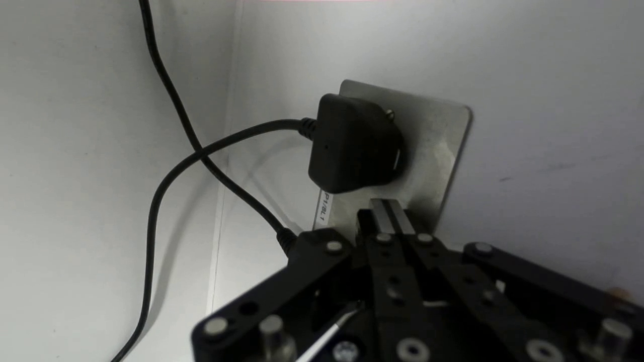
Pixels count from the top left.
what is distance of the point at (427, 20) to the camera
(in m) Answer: The camera is 0.153 m from the point at (427, 20).
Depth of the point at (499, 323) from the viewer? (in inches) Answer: Roughly 3.1 in.
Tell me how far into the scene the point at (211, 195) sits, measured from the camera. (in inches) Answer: It's about 14.3 in away.
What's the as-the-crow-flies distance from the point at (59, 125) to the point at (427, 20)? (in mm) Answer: Looks like 276 mm.
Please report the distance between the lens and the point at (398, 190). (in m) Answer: Somewhere near 0.171 m.
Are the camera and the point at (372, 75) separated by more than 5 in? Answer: Yes.
